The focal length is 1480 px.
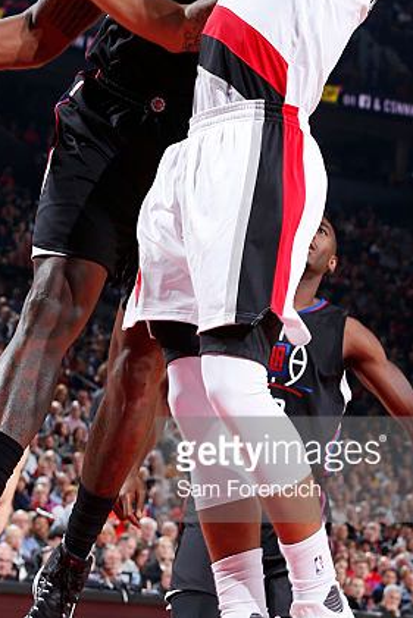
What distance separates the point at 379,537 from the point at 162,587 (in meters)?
4.15

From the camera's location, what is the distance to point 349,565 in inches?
591

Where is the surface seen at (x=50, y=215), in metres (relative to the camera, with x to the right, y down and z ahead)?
(-0.45, -0.27, 4.29)

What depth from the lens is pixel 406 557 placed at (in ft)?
52.1

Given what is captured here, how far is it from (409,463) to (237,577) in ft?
51.5

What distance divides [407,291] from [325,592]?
22359mm

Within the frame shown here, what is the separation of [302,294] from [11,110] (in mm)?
20775

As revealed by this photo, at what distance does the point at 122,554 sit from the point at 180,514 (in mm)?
1721

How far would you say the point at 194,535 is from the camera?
5.84 meters

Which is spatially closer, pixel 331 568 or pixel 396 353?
pixel 331 568

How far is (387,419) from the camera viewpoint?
2259 centimetres

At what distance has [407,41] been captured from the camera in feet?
94.2

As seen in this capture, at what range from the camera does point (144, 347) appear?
4.49 meters

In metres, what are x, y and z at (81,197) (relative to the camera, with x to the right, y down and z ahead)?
(-0.36, -0.32, 4.30)

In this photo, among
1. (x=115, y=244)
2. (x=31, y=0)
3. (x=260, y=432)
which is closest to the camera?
(x=260, y=432)

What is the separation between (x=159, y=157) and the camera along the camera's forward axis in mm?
4371

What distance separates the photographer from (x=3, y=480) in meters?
3.92

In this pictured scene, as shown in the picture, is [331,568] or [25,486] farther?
[25,486]

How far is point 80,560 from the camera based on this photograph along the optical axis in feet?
14.6

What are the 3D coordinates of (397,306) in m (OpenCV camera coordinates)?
(3.30, -0.05, 25.48)

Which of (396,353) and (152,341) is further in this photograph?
(396,353)

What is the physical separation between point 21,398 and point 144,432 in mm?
598

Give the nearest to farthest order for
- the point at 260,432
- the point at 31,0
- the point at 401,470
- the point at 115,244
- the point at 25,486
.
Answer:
the point at 260,432 → the point at 115,244 → the point at 25,486 → the point at 401,470 → the point at 31,0
